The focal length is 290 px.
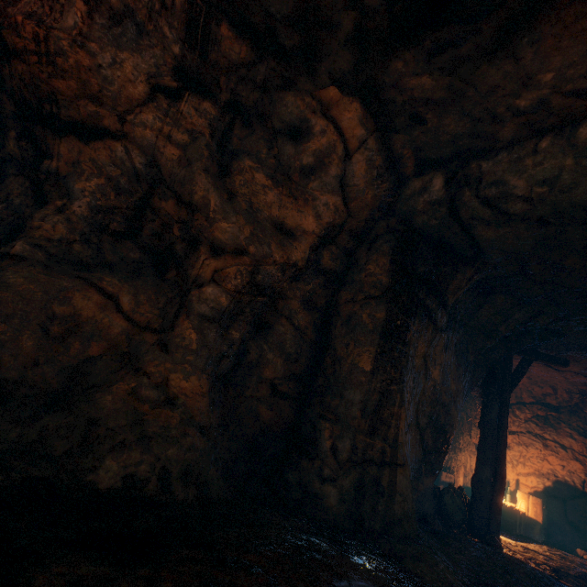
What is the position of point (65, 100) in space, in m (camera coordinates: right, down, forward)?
(-2.53, -2.15, 3.26)

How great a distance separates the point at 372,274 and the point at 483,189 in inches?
77.3

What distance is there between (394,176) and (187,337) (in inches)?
163

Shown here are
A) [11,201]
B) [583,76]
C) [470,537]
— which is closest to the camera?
[583,76]

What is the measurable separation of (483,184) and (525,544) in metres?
8.42

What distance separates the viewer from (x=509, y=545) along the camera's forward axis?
20.9 feet

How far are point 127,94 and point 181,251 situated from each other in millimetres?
1889

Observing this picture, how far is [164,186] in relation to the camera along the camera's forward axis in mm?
3885

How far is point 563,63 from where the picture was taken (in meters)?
3.11

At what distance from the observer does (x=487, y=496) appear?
240 inches

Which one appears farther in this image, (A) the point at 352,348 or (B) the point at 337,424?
(A) the point at 352,348

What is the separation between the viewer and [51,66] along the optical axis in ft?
9.95

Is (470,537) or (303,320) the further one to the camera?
(470,537)

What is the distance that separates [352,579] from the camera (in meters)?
2.02

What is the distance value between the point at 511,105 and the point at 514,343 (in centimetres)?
536

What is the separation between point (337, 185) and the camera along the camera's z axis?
4.46 metres

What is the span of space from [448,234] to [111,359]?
5.17 metres

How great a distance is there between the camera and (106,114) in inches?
134

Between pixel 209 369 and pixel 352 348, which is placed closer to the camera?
pixel 209 369

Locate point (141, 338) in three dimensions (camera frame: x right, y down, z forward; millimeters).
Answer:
(-1802, 539, 3484)

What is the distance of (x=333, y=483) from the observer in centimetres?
370

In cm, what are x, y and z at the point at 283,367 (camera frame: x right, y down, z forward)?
(-16, 120, 479)

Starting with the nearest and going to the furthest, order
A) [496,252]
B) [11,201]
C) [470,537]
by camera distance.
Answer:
[11,201], [496,252], [470,537]
